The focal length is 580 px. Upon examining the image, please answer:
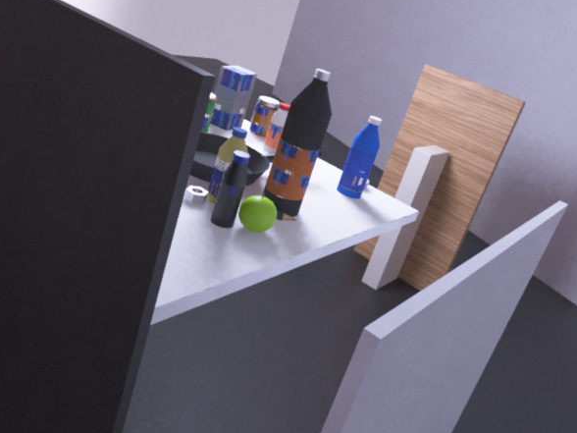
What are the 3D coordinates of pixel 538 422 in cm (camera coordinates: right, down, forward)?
(102.8, 84.7, 241.3)

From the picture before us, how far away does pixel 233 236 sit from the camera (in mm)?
1087

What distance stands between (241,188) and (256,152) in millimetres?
374

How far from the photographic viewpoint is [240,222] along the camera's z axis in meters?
1.117

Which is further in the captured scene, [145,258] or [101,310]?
[101,310]

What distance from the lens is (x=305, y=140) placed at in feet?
3.843

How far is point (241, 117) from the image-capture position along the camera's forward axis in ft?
5.652

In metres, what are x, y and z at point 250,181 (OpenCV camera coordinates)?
(-0.086, -0.081, 1.319)

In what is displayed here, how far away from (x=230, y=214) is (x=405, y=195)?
74.06 inches

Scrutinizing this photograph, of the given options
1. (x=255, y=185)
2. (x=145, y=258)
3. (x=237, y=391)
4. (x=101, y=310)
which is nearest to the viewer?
(x=145, y=258)

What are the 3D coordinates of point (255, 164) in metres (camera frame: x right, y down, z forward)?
(-0.081, -0.128, 1.423)

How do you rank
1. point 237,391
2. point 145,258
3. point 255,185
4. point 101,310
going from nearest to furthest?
1. point 145,258
2. point 101,310
3. point 255,185
4. point 237,391

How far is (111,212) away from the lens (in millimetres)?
792

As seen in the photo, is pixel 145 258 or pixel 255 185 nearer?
pixel 145 258

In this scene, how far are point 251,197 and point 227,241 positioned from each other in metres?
0.102

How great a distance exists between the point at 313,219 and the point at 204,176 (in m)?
0.256

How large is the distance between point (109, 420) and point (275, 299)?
1.806 meters

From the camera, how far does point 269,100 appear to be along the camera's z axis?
170.3 centimetres

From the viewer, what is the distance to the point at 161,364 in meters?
2.060

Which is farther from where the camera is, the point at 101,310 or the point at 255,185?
the point at 255,185

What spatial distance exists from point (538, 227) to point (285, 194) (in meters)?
0.503

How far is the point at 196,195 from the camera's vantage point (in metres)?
1.157

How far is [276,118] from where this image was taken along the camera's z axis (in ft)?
5.170
